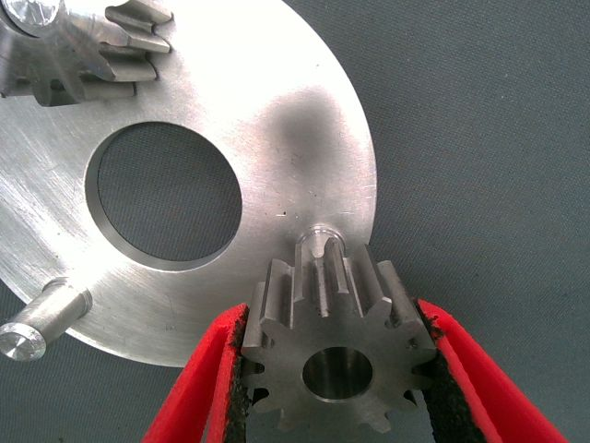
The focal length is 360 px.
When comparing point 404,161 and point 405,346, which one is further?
point 404,161

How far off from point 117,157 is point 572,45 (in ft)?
0.457

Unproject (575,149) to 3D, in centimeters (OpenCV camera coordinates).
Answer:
(8.8, -2.5, 11.2)

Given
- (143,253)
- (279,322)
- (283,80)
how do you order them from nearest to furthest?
1. (279,322)
2. (283,80)
3. (143,253)

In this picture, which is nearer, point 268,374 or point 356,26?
point 268,374

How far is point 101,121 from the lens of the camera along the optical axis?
10.1 centimetres

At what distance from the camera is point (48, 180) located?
0.354 ft

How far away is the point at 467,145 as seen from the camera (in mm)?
111

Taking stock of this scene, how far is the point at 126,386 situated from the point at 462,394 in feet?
0.450

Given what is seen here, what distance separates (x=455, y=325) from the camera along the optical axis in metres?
0.076

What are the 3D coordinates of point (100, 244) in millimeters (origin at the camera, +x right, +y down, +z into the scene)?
(-65, 5, 117)

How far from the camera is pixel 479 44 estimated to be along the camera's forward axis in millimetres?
100

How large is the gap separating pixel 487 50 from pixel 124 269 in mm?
132

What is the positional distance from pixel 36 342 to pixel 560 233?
172 mm

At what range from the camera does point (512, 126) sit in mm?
109

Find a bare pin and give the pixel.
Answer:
(319, 243)

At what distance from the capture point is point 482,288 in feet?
0.430

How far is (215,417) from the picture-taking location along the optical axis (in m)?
0.062
